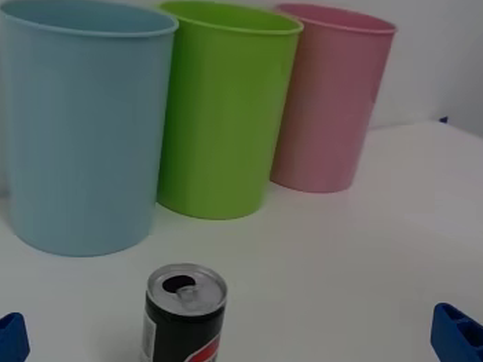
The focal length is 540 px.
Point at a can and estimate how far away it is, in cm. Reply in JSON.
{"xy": [182, 324], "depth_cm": 32.9}
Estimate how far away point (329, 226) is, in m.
0.658
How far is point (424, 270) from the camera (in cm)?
59.1
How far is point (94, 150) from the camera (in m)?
0.487
